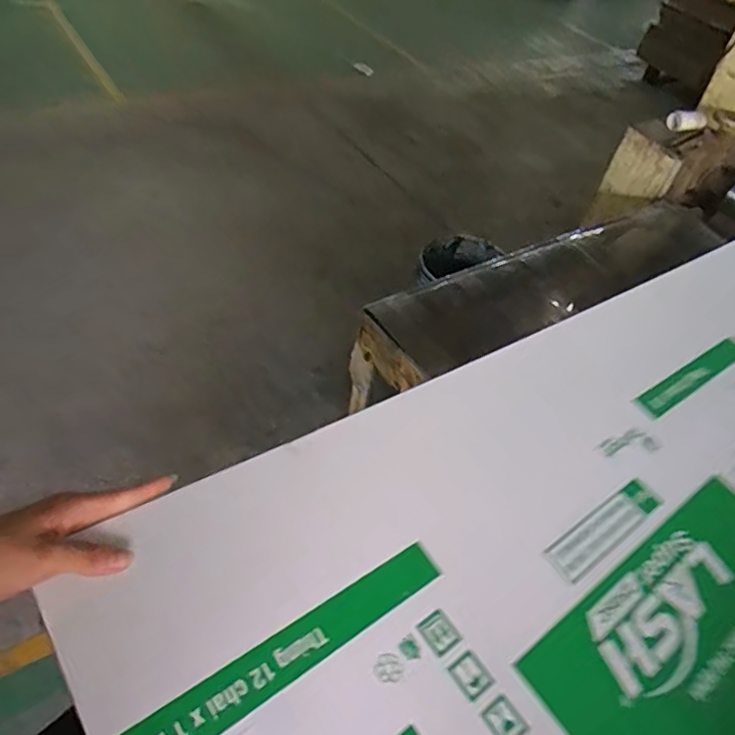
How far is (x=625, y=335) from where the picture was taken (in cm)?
83.8

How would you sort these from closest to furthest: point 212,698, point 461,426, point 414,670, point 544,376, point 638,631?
point 212,698 → point 414,670 → point 638,631 → point 461,426 → point 544,376

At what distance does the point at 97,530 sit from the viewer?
0.457 meters

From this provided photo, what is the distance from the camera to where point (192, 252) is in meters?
1.950

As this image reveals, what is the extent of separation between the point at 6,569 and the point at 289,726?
0.231 metres

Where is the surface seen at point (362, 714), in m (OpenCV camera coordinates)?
(-0.004, 0.267, 0.434)

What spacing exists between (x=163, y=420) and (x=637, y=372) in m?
1.501

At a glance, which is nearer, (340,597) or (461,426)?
(340,597)

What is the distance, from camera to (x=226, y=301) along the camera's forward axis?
1.928 metres

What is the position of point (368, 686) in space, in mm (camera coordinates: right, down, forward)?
(1, 254, 449)

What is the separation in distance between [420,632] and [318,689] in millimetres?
100

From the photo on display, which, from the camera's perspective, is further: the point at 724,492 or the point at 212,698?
the point at 724,492

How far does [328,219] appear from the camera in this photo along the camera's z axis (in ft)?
7.077

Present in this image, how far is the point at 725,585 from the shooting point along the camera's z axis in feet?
1.933

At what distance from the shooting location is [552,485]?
628 mm

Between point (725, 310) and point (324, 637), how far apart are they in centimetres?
85.9

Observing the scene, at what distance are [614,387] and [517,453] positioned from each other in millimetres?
209

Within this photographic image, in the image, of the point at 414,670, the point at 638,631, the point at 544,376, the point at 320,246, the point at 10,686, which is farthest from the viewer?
the point at 320,246

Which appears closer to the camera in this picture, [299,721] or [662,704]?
[299,721]

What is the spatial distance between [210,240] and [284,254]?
26.0cm

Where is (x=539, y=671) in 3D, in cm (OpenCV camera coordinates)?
(14.9, 26.3, 48.7)

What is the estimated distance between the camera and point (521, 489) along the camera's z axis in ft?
2.010

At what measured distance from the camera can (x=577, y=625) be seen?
524mm
